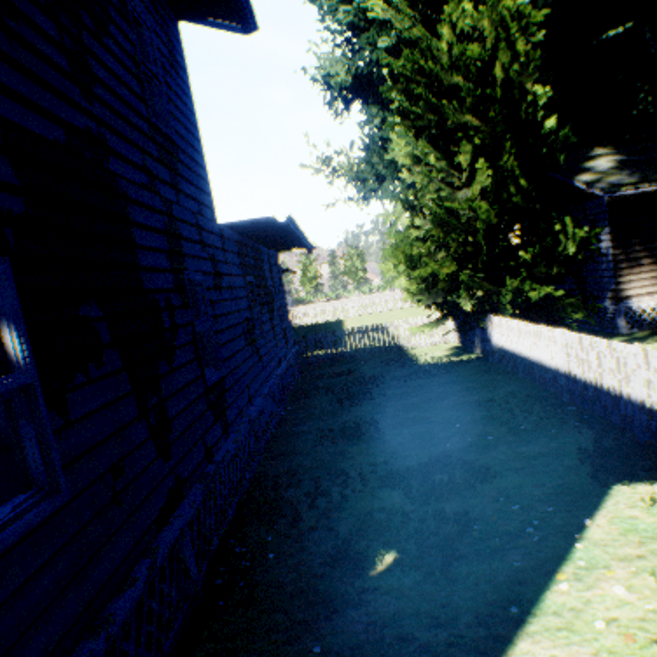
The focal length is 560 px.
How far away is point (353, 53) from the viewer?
155ft

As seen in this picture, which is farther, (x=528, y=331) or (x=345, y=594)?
(x=528, y=331)

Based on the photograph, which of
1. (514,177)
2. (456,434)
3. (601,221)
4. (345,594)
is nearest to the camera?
(345,594)

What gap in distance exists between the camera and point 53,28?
16.9ft

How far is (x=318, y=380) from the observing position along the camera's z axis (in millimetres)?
18753

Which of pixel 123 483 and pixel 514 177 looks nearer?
pixel 123 483

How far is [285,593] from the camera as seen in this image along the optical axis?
5.82 m

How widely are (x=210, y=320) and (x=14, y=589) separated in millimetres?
5716

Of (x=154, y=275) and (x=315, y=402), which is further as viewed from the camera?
(x=315, y=402)

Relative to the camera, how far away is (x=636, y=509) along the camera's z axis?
600 cm

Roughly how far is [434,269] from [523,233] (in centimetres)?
437

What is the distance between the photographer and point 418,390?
1451cm

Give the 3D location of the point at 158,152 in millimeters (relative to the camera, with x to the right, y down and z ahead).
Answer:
(-2147, -2235, 7614)

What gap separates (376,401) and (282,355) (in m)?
3.63

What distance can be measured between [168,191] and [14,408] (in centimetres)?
457

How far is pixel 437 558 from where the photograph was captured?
19.2 feet

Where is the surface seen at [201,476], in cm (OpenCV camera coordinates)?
(-149, 179, 683)

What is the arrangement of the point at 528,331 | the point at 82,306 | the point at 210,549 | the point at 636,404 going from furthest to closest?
the point at 528,331, the point at 636,404, the point at 210,549, the point at 82,306

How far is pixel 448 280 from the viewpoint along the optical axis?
16697 mm

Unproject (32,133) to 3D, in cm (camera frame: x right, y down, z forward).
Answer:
(-213, -140, 443)

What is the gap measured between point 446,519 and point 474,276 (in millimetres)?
11135

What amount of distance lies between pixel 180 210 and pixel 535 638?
22.4 ft

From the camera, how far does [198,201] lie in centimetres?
939
